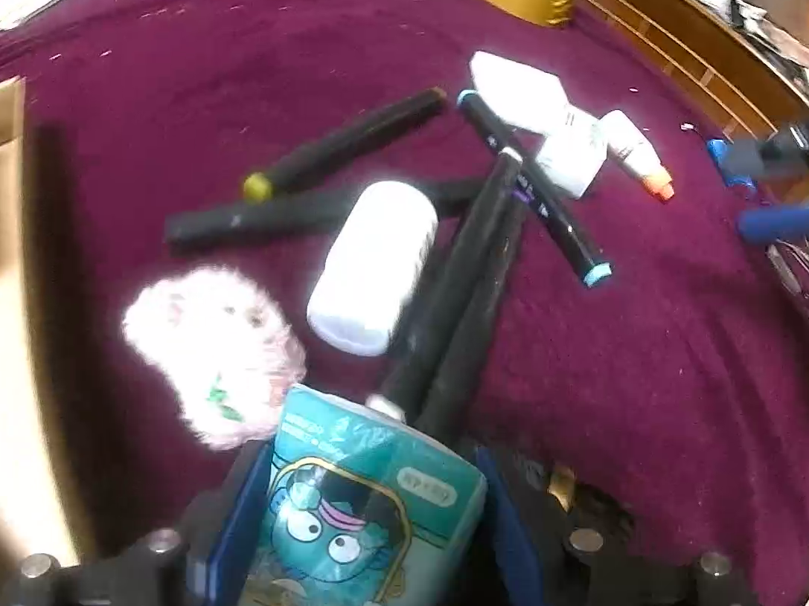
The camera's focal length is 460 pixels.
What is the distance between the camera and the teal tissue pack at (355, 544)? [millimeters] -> 94 mm
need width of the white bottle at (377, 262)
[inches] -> 1.3 in
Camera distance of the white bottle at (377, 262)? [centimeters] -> 15.2 cm
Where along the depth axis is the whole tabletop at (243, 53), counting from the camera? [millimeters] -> 255 mm
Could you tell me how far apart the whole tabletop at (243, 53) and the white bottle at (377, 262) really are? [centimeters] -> 21.1 cm
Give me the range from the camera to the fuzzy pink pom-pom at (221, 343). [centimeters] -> 15.6 cm
